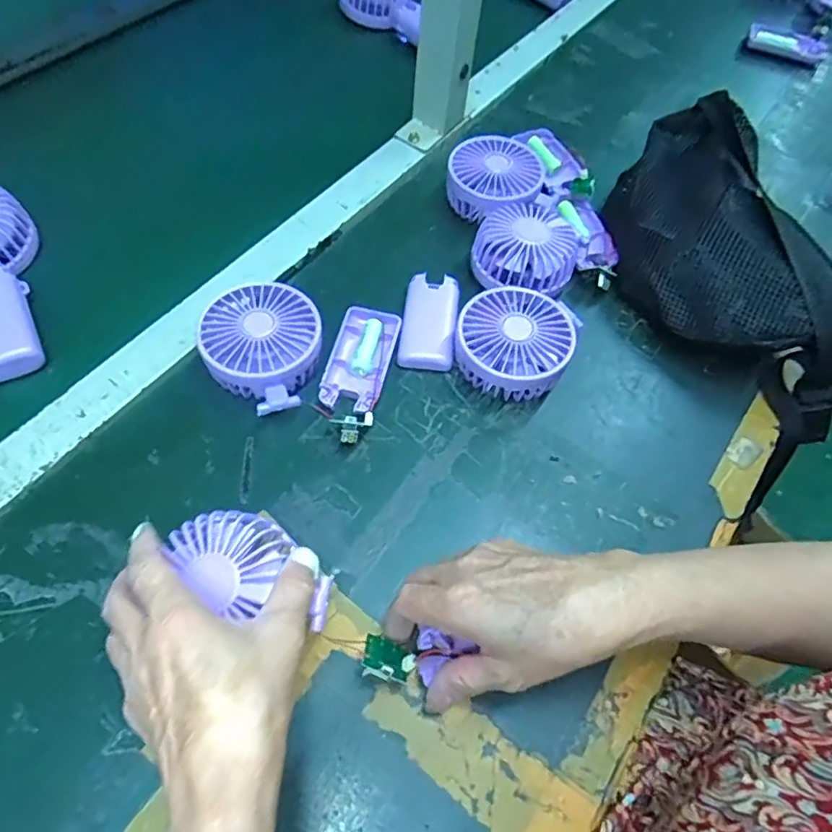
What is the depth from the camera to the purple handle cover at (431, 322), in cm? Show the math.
Opposite edges: (424, 272), (415, 369)
Actual size across the view ≈ 7.9 cm
Size in pixels = √((424 - 415)² + (369 - 272)²) = 97 px
Focal length ≈ 580 px
Depth = focal length · actual size / size in pixels = 580 · 7.9 / 97 = 47.2 cm
